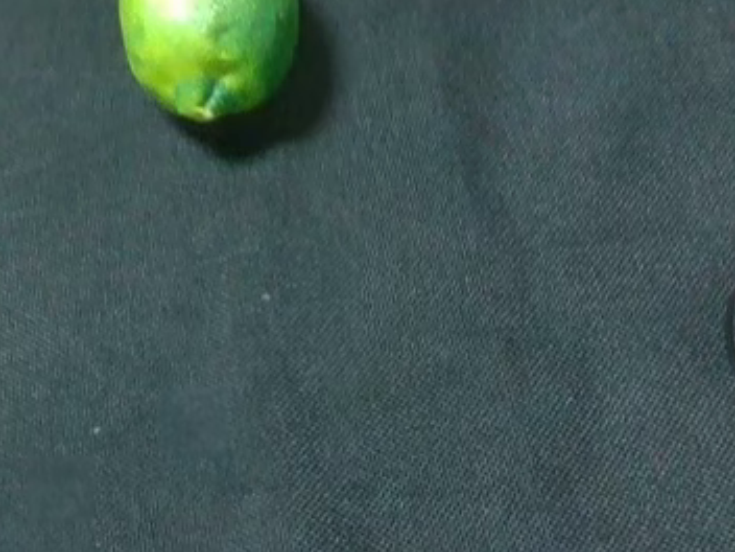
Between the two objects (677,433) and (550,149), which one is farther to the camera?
(550,149)

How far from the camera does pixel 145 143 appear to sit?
460mm

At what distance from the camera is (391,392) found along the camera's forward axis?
1.356 feet

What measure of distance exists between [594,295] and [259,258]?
0.371 ft

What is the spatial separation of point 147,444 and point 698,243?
19.6 centimetres

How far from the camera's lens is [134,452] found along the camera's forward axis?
1.330ft

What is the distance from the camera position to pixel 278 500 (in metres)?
0.396

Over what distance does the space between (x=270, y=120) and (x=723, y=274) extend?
0.546 ft

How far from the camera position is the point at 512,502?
39.6cm

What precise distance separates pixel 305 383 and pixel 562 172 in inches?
4.68

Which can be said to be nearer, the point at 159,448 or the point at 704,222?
the point at 159,448

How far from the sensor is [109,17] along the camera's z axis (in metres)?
0.487

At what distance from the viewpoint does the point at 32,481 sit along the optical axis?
40.1 centimetres

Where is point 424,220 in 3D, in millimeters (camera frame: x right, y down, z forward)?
(20, -19, 443)

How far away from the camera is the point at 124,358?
0.421 m

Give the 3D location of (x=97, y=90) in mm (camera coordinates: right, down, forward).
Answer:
(-101, -69, 472)

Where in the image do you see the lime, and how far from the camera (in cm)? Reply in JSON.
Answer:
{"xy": [207, 9], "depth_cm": 41.9}
